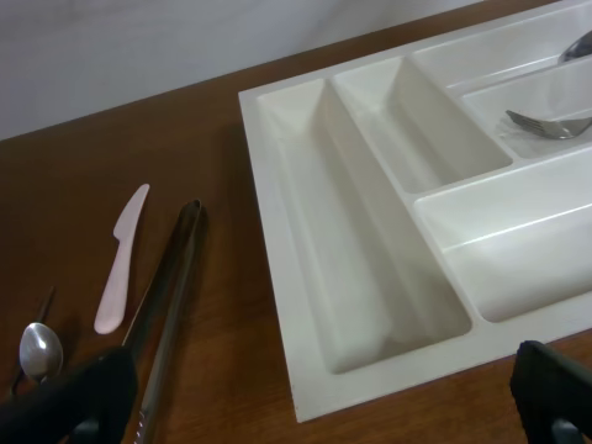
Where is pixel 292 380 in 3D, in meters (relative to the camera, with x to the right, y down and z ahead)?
(-0.001, 0.071, 0.179)

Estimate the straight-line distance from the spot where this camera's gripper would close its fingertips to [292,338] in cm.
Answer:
10.2

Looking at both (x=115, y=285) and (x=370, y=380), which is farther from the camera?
(x=115, y=285)

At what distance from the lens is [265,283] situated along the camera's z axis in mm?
292

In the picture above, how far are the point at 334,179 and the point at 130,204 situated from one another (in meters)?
0.20

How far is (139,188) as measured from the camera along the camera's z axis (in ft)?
1.36

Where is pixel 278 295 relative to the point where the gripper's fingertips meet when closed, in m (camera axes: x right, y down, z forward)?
(-0.016, 0.005, 0.119)

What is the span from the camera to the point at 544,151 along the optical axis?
320mm

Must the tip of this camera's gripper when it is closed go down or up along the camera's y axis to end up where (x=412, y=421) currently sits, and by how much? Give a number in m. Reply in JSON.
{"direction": "down", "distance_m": 0.069}

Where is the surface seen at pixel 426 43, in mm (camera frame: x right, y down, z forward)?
(134, -183, 401)

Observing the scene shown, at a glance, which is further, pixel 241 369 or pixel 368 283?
pixel 368 283

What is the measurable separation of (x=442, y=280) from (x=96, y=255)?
289 millimetres

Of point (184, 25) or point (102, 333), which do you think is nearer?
point (102, 333)

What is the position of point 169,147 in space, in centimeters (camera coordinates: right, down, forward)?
(-14.2, -8.4, 46.4)

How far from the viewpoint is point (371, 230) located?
300mm

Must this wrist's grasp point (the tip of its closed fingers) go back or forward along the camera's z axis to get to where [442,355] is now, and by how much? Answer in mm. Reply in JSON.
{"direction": "forward", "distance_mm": 78}

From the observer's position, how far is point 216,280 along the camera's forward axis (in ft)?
1.00

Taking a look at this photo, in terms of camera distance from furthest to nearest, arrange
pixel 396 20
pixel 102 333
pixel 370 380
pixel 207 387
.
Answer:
pixel 396 20
pixel 102 333
pixel 207 387
pixel 370 380

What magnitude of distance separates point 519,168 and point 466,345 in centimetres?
13.5

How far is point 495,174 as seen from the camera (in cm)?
24.9

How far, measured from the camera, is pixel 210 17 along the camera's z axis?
1.720ft

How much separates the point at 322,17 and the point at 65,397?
0.57 meters

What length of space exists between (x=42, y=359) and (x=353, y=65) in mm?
353

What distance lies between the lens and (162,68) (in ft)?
1.82

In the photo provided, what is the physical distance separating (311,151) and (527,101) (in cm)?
19.8

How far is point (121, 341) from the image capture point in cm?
28.5

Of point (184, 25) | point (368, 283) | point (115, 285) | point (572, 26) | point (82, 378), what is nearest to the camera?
point (82, 378)
